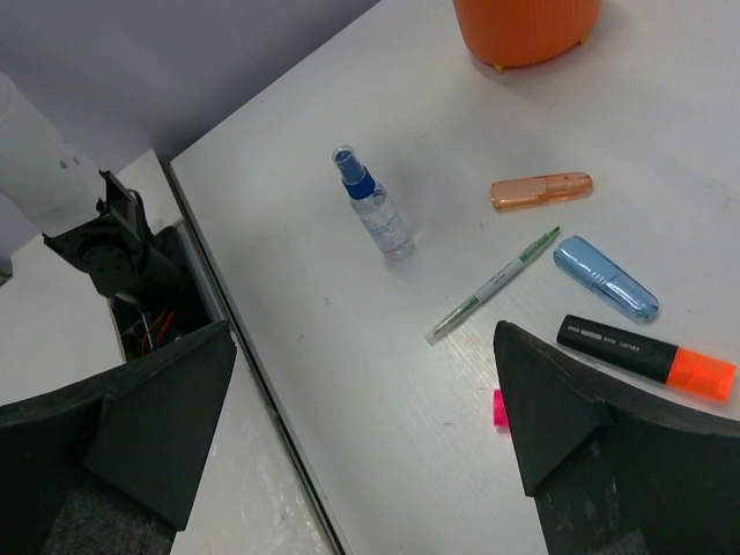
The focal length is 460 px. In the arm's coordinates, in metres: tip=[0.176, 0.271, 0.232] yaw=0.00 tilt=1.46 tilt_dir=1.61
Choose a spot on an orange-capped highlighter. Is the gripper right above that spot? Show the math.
Orange-capped highlighter: at (515, 193)
Going straight down, the gripper lands at: (486, 460)
Gap right in the picture ≈ 0.055 m
Gap up in the picture ≈ 0.217 m
Picture right, in the arm's axes = (cos(yaw), sin(yaw)) = (cos(0.00), sin(0.00)) = (1.000, 0.000)
Picture up, in the arm's axes = (-sin(yaw), cos(yaw)) = (0.000, 1.000)
Move = gap right × picture right + gap up × picture up = 0.055 × (1.000, 0.000) + 0.217 × (0.000, 1.000) = (0.055, 0.217) m
Target = tip + move = (0.176, 0.271) + (0.055, 0.217) = (0.231, 0.488) m
Distance to move = √(0.055² + 0.217²) = 0.224 m
Lined up (within 0.02 m)? 0.224 ≥ 0.02, so no
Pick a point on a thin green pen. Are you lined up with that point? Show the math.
Thin green pen: at (538, 248)
Going straight down, the gripper lands at: (486, 460)
Gap right in the picture ≈ 0.064 m
Gap up in the picture ≈ 0.162 m
Picture right, in the arm's axes = (cos(yaw), sin(yaw)) = (cos(0.00), sin(0.00)) = (1.000, 0.000)
Picture up, in the arm's axes = (-sin(yaw), cos(yaw)) = (0.000, 1.000)
Move = gap right × picture right + gap up × picture up = 0.064 × (1.000, 0.000) + 0.162 × (0.000, 1.000) = (0.064, 0.162) m
Target = tip + move = (0.176, 0.271) + (0.064, 0.162) = (0.240, 0.433) m
Distance to move = √(0.064² + 0.162²) = 0.174 m
Lined up (within 0.02 m)? 0.174 ≥ 0.02, so no
